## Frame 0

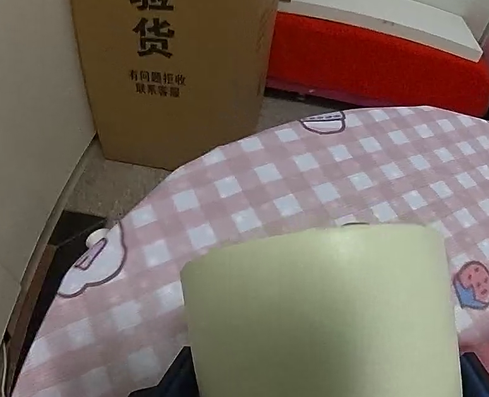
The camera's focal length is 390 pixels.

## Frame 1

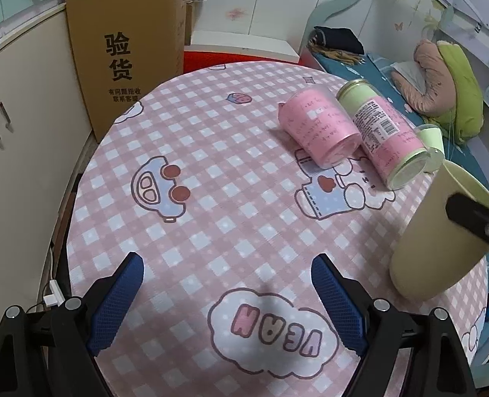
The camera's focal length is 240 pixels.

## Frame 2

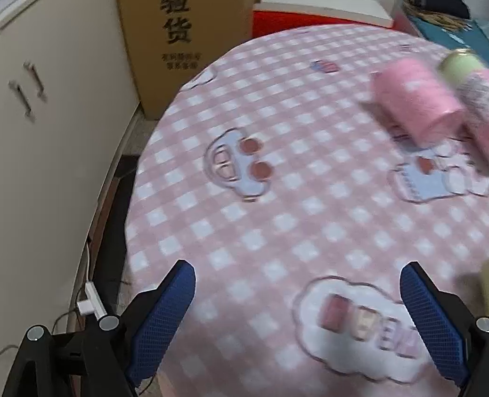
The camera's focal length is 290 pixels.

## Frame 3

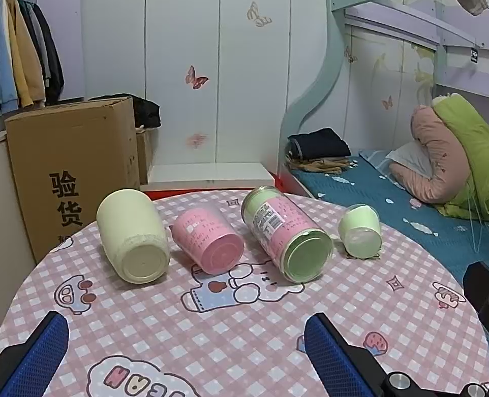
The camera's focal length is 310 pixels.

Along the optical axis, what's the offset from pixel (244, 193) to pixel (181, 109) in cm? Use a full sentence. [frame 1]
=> Compared with pixel (244, 193), pixel (181, 109) is farther from the lens by 4.9 centimeters.
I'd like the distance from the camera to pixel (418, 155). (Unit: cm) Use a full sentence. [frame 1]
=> From the lens, pixel (418, 155) is about 19.4 centimeters away.
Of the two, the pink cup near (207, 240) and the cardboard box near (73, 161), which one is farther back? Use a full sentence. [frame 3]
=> Depth comparison of the pink cup near (207, 240) and the cardboard box near (73, 161): the farther is the cardboard box.
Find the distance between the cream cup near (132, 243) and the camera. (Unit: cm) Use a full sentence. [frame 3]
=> The distance between the camera and the cream cup near (132, 243) comes out to 28.9 centimeters.
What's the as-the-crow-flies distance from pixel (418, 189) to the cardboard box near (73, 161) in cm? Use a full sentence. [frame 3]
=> The segment joining pixel (418, 189) and the cardboard box near (73, 161) has a length of 151.2 centimeters.
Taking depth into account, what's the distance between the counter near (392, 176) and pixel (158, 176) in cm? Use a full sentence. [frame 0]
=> Measured in 3D, the distance from the counter near (392, 176) to pixel (158, 176) is 98.9 centimeters.
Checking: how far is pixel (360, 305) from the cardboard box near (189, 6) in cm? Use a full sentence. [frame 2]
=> The segment joining pixel (360, 305) and the cardboard box near (189, 6) has a length of 94.4 centimeters.
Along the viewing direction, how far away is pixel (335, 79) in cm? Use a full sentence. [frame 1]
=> The depth of pixel (335, 79) is 37.8 centimeters.
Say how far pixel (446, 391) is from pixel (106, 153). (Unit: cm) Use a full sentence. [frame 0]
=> Measured in 3D, the distance from pixel (446, 391) to pixel (106, 153) is 120.7 centimeters.
